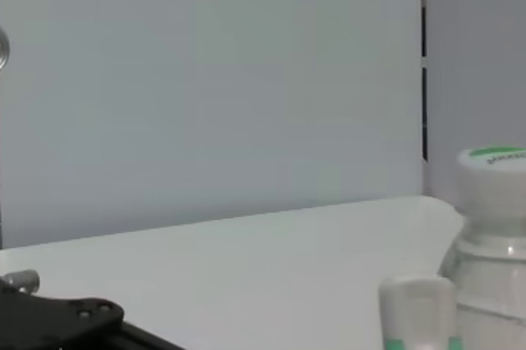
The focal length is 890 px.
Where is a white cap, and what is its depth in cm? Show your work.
Pixel: (507, 182)
Edge pixels: (508, 146), (508, 217)
Size in pixels = 217 − 146 = 71 px
Real size ≈ 2.4 cm
Distance = focal length × real size / size in pixels = 890 × 2.4 / 71 = 30.1 cm
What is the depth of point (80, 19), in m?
0.77
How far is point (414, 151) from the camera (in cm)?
85.4
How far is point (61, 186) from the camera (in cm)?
78.8
